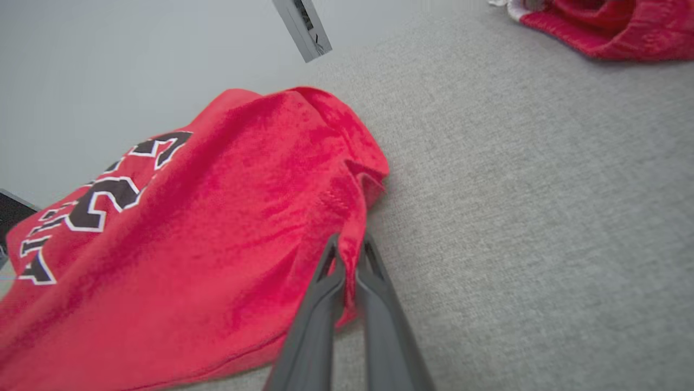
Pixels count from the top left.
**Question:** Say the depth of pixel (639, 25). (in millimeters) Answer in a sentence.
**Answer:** The camera is 109 mm from pixel (639, 25).

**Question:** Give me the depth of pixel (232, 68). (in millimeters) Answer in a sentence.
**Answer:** It's roughly 588 mm from the lens.

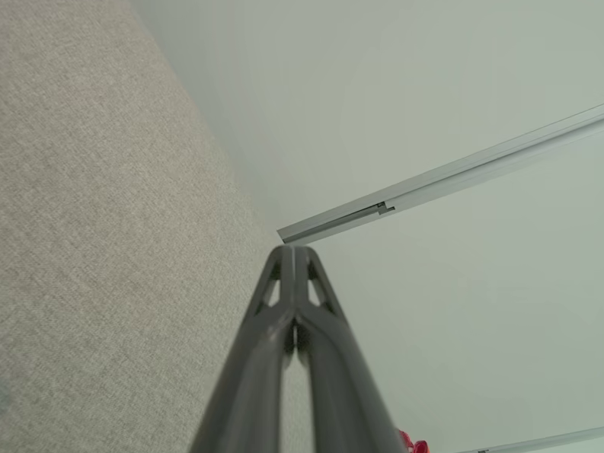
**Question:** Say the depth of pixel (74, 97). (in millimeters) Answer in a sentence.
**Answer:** The camera is 231 mm from pixel (74, 97).

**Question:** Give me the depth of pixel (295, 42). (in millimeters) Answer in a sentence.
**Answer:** It's roughly 634 mm from the lens.

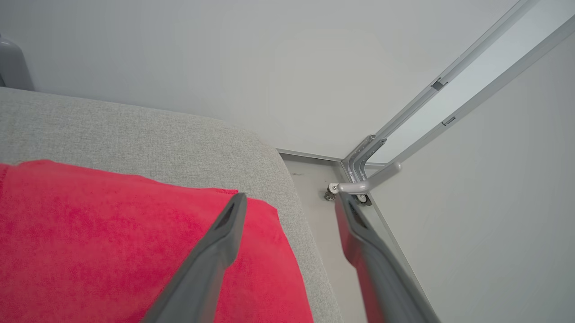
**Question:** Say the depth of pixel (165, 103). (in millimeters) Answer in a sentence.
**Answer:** The camera is 525 mm from pixel (165, 103).

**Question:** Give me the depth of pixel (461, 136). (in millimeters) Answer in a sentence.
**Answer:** It's roughly 601 mm from the lens.

